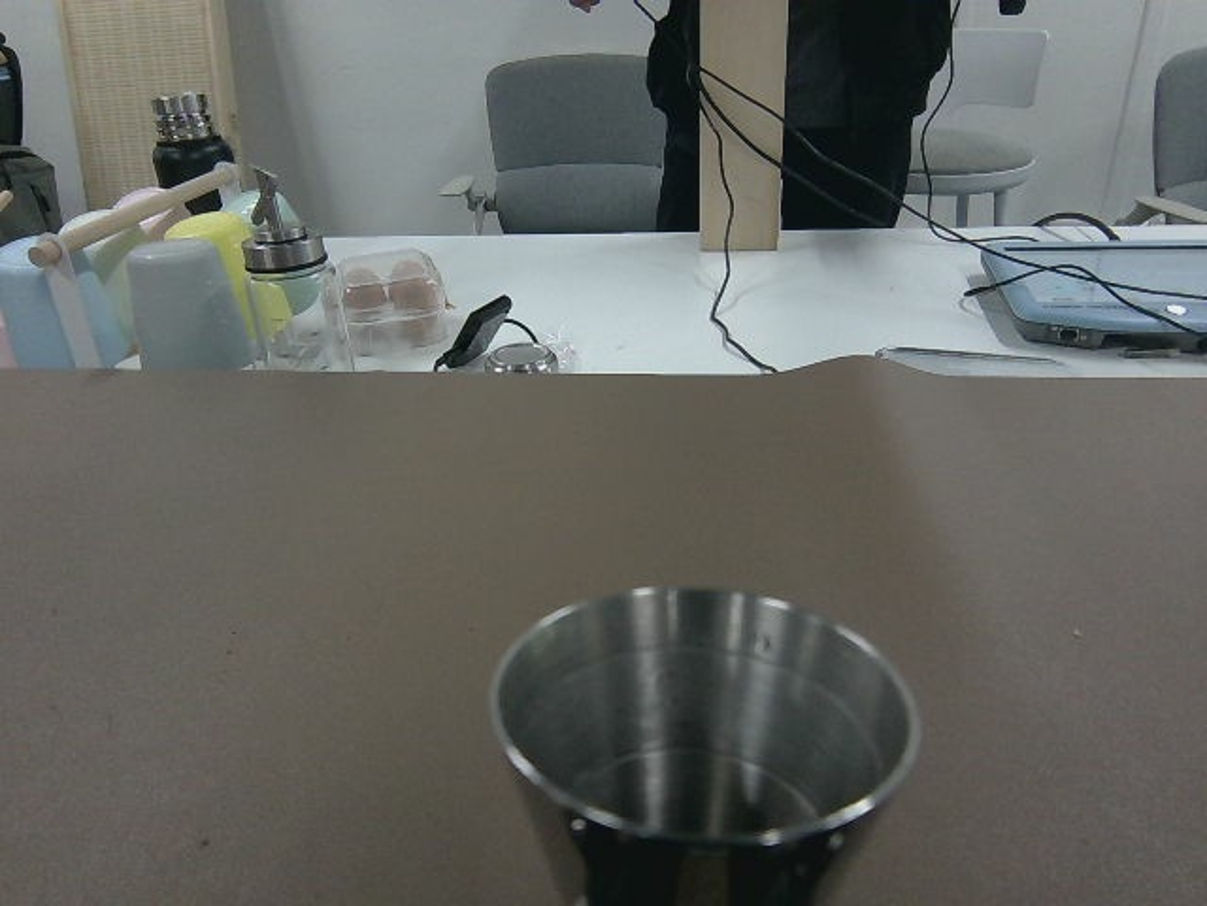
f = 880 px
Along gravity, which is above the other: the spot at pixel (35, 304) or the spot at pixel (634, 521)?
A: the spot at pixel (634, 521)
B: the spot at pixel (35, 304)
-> B
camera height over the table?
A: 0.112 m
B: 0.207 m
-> B
